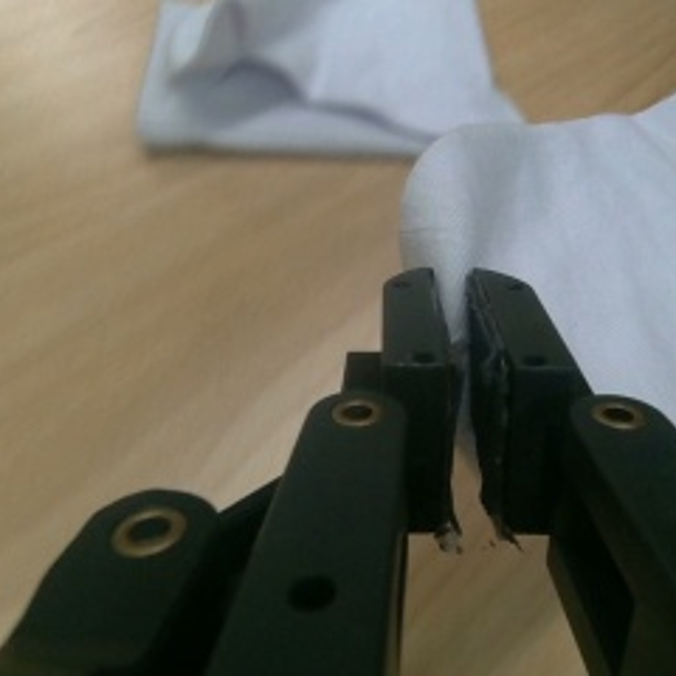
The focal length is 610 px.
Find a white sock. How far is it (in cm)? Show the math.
Location: (280, 77)
Edge pixels: (147, 77), (491, 77)
Apparent span = 491 - 147 = 344 px
Actual span ≈ 12.2 cm
Distance from the camera = focal length · actual span / apparent span = 610 · 12.2 / 344 = 21.6 cm
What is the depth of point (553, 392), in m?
0.081
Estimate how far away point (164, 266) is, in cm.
18.8
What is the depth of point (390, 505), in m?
0.061
